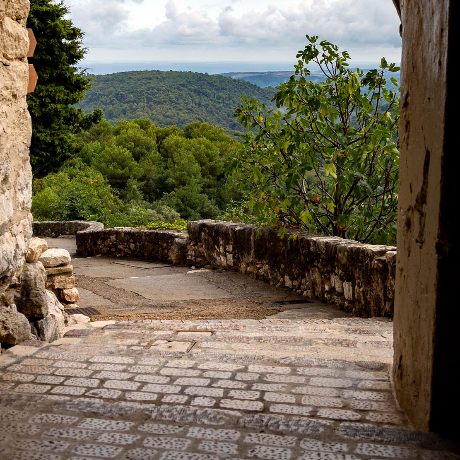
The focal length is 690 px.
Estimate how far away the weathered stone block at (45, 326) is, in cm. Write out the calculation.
Opposite edges: (48, 314), (48, 342)
Physical size ≈ 18.2 cm
Apparent size = 342 - 314 = 28 px
Depth = focal length · physical size / apparent size = 690 · 18.2 / 28 = 448.5 cm
